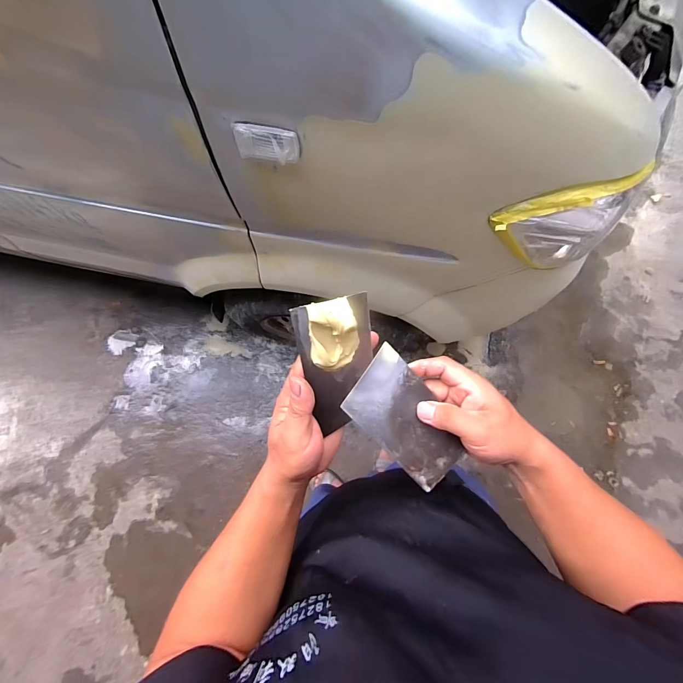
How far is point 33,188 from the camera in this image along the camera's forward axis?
58.2 centimetres

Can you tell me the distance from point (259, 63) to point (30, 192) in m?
0.548

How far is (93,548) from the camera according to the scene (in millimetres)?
1273

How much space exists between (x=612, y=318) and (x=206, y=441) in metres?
1.834

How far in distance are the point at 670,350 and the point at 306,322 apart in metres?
1.811

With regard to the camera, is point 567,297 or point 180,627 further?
point 567,297

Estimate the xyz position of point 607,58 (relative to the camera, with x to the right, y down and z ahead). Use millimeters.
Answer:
(236, -252, 301)

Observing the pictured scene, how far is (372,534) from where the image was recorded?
1.071 feet

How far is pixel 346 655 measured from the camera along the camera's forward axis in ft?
0.681

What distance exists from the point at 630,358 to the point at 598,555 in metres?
1.523

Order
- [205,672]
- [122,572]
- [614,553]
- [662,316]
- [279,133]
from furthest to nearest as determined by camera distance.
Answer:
[662,316] → [122,572] → [279,133] → [614,553] → [205,672]

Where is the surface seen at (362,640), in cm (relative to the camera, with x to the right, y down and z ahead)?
(1.3, 18.7, 21.3)

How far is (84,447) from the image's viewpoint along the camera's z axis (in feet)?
4.491

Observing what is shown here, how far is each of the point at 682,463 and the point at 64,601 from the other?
237.9cm

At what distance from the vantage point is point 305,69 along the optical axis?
12.18 inches

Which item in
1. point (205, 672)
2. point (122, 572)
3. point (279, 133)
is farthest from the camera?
point (122, 572)

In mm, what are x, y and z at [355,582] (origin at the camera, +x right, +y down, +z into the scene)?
(12, 212, 298)

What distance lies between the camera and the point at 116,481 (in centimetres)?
133.8

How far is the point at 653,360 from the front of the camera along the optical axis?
4.650 ft

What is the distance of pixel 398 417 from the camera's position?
32.8 centimetres

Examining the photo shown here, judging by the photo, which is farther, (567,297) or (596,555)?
(567,297)

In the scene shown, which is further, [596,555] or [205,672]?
[596,555]
